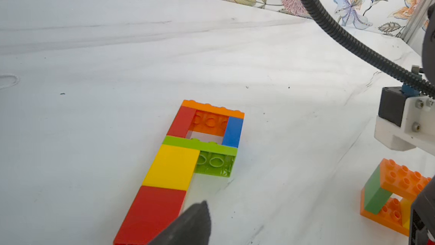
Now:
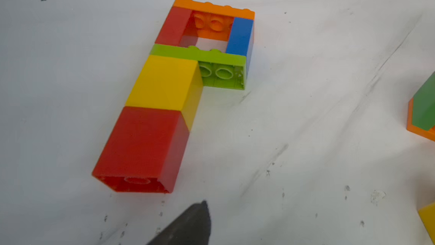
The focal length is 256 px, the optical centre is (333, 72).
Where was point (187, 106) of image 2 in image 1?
[189, 187]
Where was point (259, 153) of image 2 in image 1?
[240, 232]
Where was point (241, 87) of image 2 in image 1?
[227, 174]
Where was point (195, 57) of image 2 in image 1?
[198, 147]
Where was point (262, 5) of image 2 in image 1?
[245, 106]
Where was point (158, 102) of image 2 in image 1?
[169, 183]
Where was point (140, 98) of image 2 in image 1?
[154, 179]
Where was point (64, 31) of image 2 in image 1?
[78, 121]
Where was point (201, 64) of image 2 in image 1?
[201, 153]
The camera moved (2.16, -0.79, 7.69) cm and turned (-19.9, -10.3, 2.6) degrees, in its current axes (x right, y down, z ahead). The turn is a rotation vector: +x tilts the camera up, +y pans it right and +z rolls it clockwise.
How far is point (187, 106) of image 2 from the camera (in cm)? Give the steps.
In image 1: (189, 187)
Lens distortion: small, but non-square pixels can throw off triangulation
Estimated depth ≈ 17.0 cm
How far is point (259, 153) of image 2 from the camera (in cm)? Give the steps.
In image 1: (240, 232)
Lens distortion: small, but non-square pixels can throw off triangulation
Estimated depth ≈ 18.8 cm
